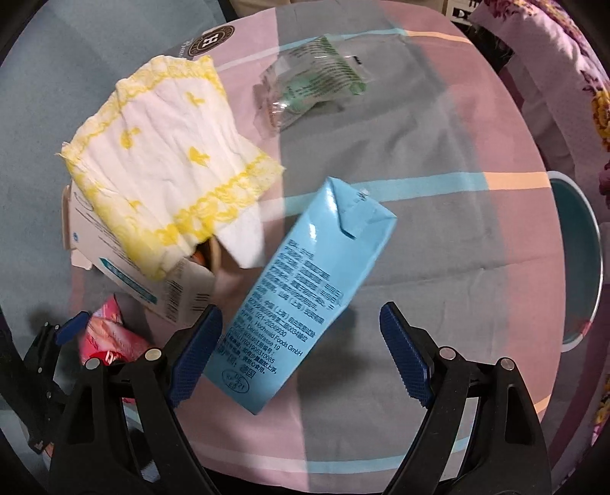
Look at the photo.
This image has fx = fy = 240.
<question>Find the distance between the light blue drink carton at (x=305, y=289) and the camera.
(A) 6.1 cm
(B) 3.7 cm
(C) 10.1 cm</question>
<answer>C</answer>
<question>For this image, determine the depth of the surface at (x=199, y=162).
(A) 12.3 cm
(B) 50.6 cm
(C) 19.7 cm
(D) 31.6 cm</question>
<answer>A</answer>
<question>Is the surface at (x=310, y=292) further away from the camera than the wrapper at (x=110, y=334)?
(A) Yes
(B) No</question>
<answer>B</answer>
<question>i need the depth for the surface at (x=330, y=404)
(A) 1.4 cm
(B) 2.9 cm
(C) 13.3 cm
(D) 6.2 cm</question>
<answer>C</answer>
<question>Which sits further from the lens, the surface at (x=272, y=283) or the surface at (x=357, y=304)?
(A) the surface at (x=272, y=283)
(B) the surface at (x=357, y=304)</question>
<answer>B</answer>
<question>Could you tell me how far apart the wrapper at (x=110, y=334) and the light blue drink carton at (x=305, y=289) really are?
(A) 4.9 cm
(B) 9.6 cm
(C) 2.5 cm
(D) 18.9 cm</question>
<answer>D</answer>
